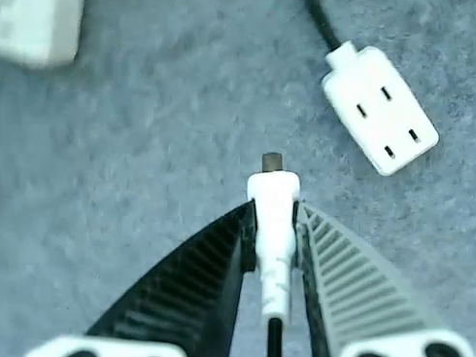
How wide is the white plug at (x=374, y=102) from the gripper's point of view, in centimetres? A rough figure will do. 3 centimetres
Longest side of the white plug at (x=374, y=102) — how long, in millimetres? 55 millimetres
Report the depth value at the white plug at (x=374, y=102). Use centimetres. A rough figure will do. 17 centimetres
